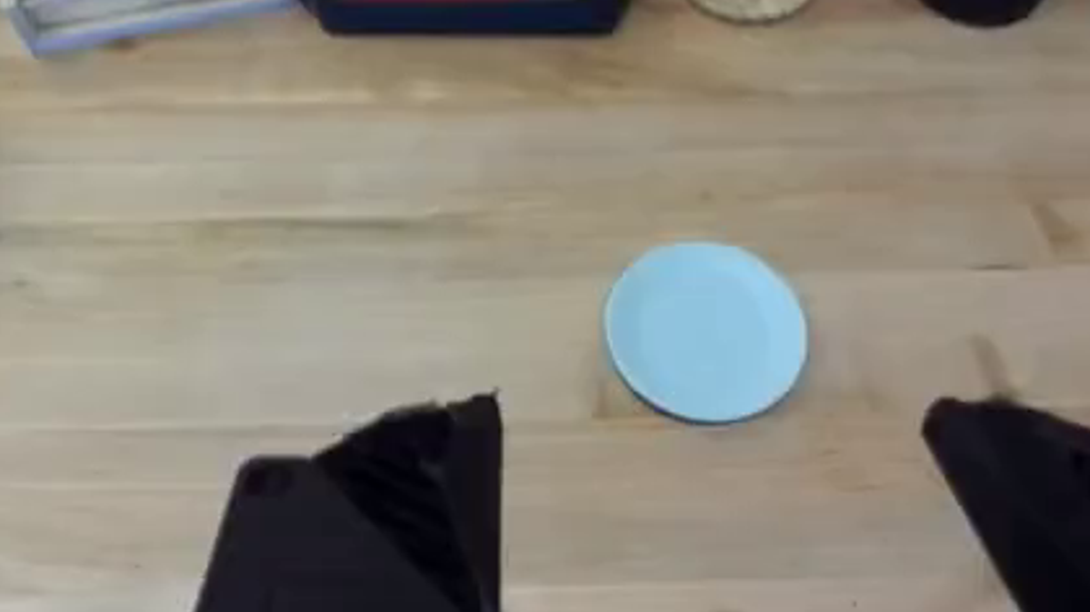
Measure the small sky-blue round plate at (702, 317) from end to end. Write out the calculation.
Real size ≈ 11.4 cm
Edges: (605, 331), (805, 331)
Size in the image = 805 − 605 = 200 px
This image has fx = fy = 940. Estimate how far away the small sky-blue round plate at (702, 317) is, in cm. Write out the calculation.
Depth = focal length × real size / size in the image = 940 × 11.4 / 200 = 53.6 cm
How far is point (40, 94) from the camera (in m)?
0.630
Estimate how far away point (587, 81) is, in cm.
63.0
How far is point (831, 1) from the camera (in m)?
0.660
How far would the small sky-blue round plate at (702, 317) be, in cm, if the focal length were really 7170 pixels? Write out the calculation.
Depth = focal length × real size / size in the image = 7170 × 11.4 / 200 = 408.7 cm
